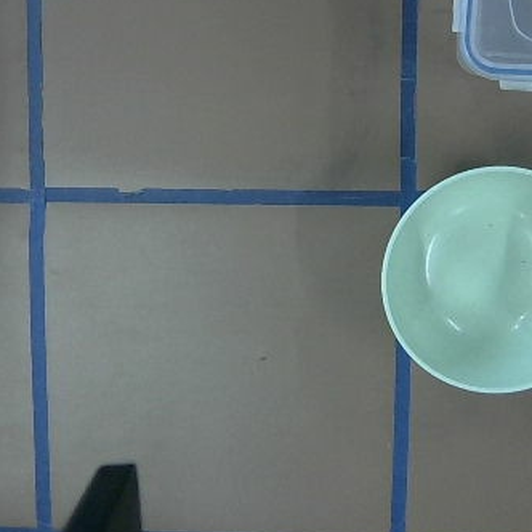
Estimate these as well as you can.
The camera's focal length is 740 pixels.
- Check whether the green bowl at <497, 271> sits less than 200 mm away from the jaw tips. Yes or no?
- no
